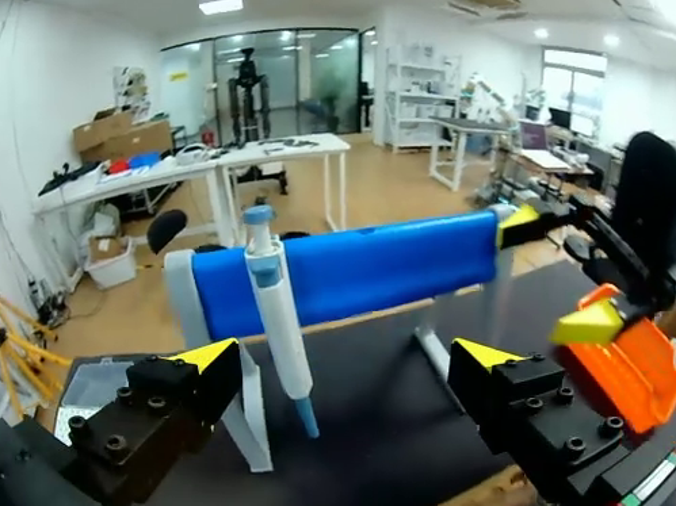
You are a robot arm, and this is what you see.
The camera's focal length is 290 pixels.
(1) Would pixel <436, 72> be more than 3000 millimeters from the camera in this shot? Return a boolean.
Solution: true
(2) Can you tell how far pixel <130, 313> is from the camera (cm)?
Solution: 150.1 centimeters
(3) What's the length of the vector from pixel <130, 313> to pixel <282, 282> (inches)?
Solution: 75.4 inches
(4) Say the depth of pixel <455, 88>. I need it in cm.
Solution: 395.0 centimeters
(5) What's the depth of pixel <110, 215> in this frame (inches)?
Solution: 80.9 inches
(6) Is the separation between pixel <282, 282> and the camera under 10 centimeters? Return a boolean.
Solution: false
